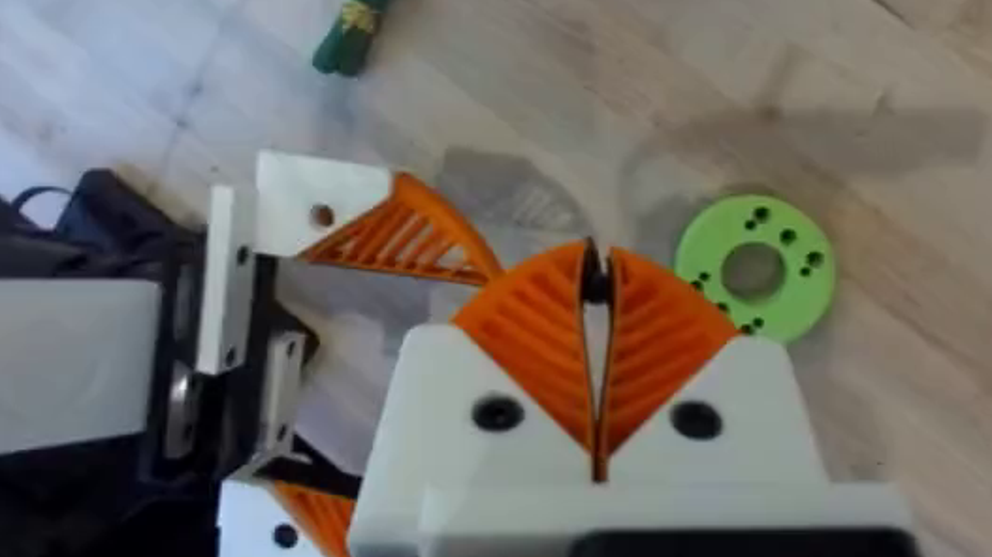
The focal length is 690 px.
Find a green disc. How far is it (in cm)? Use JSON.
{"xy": [746, 222], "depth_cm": 39.8}
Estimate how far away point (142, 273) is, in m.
0.269
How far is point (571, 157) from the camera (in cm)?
42.0
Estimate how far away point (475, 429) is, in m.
0.114
